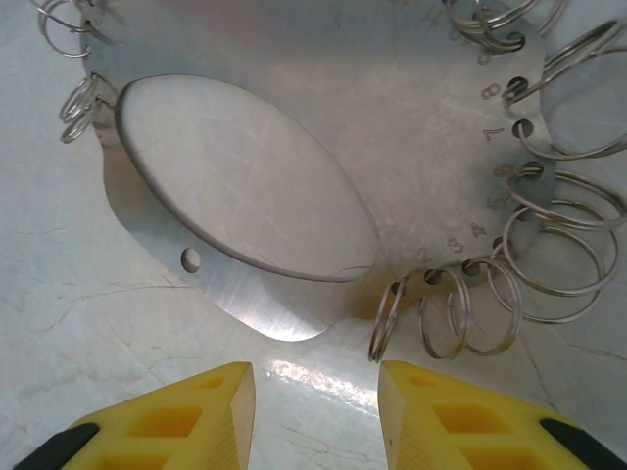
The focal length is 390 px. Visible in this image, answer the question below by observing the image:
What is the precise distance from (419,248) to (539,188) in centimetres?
3.1

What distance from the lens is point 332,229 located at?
114 millimetres

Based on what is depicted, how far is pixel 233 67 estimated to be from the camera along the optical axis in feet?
0.41

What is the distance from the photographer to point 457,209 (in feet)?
0.32

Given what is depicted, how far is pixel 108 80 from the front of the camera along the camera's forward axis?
152 millimetres

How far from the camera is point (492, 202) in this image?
0.308 feet

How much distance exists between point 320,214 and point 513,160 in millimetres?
53

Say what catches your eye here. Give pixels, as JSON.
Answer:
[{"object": "keyring", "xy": [516, 312]}]

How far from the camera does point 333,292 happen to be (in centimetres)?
11.6

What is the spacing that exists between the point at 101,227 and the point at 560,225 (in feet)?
0.54

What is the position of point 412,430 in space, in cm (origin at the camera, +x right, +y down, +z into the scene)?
(1.7, 3.2, 6.4)

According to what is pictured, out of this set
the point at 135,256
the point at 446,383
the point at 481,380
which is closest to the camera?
the point at 446,383

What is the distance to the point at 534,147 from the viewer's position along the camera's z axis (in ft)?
0.29

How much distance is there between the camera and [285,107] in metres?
0.12

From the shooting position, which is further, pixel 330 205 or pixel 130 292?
pixel 130 292

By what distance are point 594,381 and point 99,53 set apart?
0.640 feet

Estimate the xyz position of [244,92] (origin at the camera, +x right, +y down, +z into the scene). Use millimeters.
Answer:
(-21, -46, 124)

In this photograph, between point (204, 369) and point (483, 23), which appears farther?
point (204, 369)
